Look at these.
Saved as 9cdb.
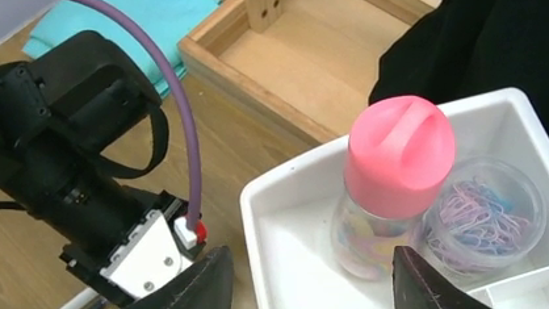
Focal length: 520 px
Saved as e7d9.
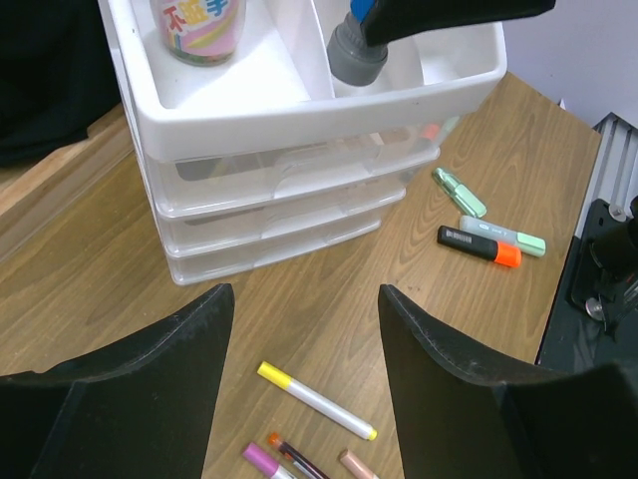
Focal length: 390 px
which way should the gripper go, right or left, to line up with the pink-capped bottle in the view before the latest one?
right
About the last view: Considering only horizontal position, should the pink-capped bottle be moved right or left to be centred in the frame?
right
